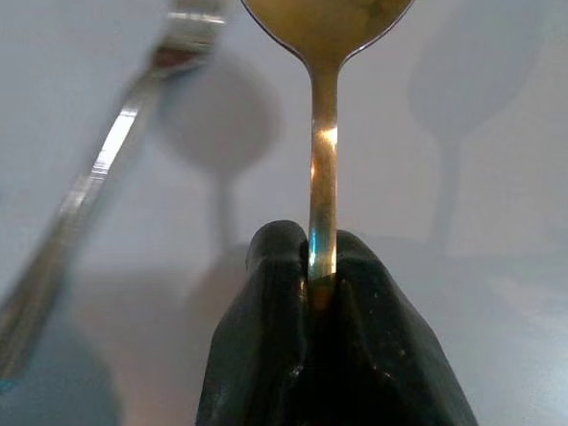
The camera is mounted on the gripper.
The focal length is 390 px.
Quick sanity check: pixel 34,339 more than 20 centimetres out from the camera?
nope
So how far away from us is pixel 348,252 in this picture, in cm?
7.9 centimetres
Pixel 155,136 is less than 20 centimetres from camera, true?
yep
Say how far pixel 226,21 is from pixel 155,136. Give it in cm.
5.3 centimetres
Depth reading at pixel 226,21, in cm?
14.7 centimetres
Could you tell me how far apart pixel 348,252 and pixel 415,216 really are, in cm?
5.5 centimetres
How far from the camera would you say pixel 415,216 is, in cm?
12.5 centimetres
